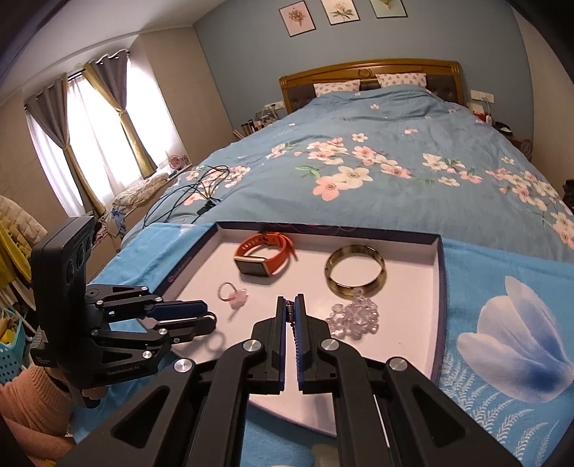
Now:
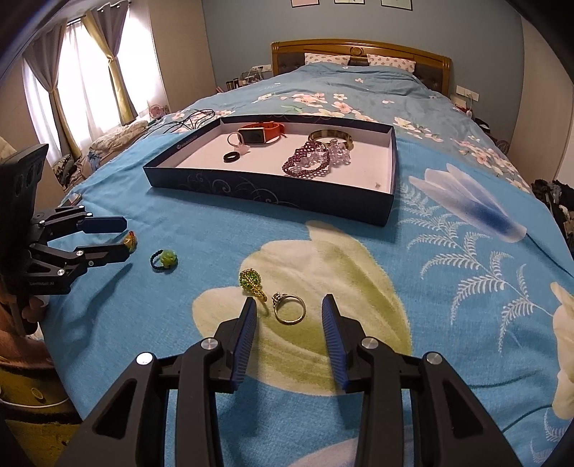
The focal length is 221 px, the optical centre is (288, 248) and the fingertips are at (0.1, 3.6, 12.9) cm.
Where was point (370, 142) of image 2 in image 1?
[408, 259]
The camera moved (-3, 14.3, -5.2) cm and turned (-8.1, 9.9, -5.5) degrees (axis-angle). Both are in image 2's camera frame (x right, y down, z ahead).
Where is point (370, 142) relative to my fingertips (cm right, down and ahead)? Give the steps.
Same point in image 1: (408, 259)
Lens distortion: too large to triangulate
Depth by eye ≈ 27.3 cm
Right of the camera ≈ 11.7 cm
Down from the camera ≈ -15.2 cm
Offset = (right, down, depth) - fingertips = (11.7, -15.2, 27.3) - (0.1, 3.6, 12.9) = (11.6, -18.8, 14.4) cm
Between the fingers? no
